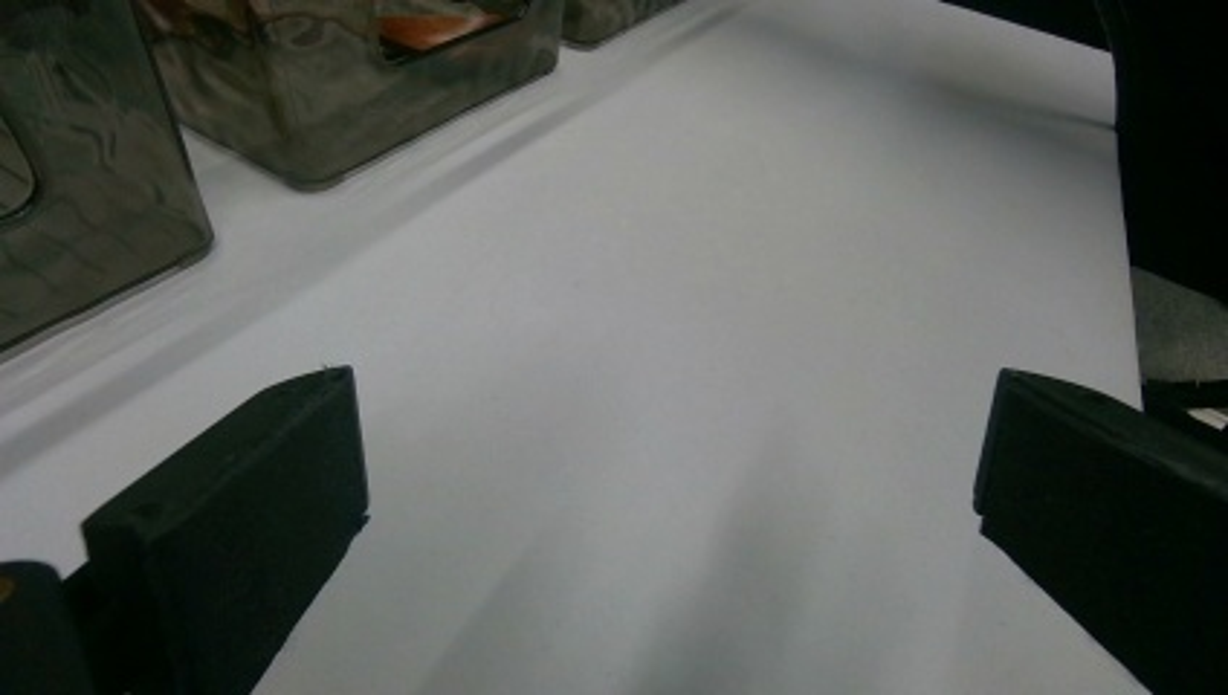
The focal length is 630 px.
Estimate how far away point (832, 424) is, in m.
0.18
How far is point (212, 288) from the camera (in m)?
0.17
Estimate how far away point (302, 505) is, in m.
0.07
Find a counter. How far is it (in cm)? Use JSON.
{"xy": [722, 291], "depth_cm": 20.7}
